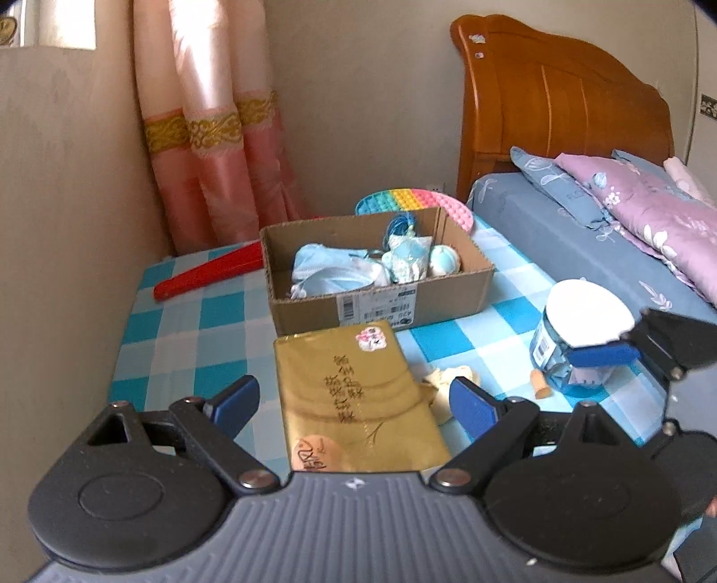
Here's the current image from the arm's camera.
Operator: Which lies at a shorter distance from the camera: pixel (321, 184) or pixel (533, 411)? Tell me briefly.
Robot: Pixel (533, 411), it seems.
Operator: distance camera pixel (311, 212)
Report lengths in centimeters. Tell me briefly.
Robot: Somewhere near 119.5 cm.
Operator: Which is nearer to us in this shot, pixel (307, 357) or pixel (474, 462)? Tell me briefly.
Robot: Should be pixel (474, 462).
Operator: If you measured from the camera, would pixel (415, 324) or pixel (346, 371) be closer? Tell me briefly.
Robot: Pixel (346, 371) sits closer.
